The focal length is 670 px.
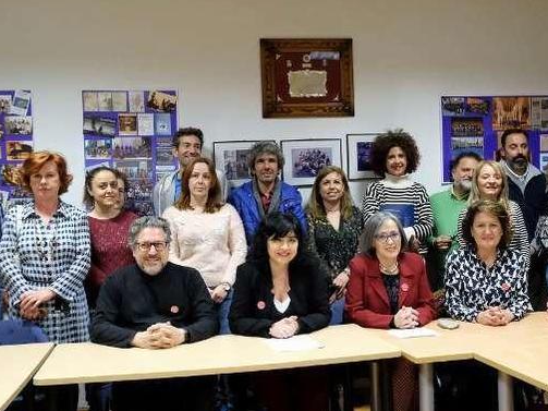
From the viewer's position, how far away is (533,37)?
508cm

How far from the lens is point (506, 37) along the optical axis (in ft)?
16.5

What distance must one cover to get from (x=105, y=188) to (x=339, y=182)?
131cm

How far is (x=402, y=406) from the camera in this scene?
3.02 metres

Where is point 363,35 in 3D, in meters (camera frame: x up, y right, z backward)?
(1.24, 0.65, -4.89)

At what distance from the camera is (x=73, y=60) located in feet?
15.1

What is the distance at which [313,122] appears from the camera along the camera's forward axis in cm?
482

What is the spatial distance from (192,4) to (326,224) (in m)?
1.93

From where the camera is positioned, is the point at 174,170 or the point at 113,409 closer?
the point at 113,409

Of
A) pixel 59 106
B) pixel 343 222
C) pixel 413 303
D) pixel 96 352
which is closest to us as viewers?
pixel 96 352

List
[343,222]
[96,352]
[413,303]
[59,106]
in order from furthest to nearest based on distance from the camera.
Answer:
[59,106] > [343,222] > [413,303] > [96,352]

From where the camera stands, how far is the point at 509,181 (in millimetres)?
4558

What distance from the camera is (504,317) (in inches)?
120

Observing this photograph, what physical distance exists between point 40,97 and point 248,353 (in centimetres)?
276

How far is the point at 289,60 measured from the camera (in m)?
4.79

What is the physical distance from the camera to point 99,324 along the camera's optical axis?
2.92m

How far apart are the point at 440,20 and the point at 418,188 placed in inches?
61.2

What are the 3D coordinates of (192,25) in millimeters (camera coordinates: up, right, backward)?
(1251, -566, -4722)

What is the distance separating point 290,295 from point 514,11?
3.21 meters

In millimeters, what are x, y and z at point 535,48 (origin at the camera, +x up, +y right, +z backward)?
(1203, 2006, -5082)

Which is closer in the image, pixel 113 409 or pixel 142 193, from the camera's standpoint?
pixel 113 409

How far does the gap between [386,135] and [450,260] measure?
127 centimetres
